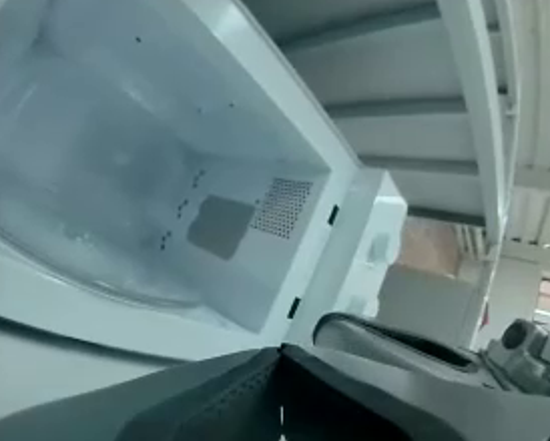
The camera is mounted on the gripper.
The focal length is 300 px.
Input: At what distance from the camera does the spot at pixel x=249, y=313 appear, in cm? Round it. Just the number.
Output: 30
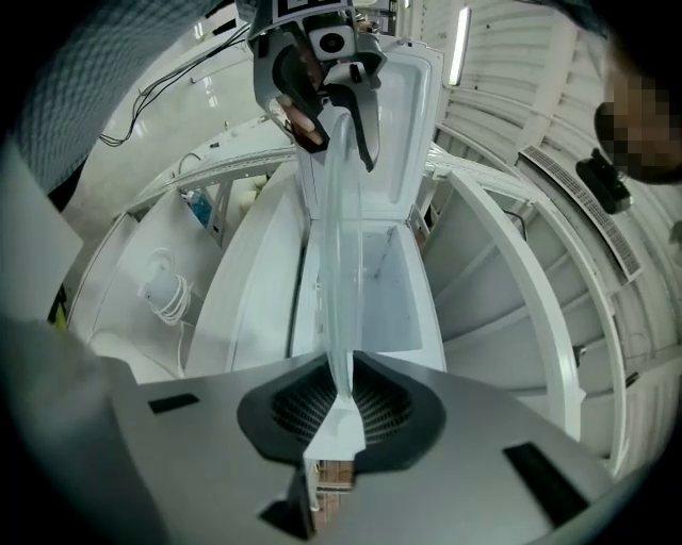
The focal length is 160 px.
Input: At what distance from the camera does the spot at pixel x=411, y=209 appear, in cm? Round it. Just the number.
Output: 34
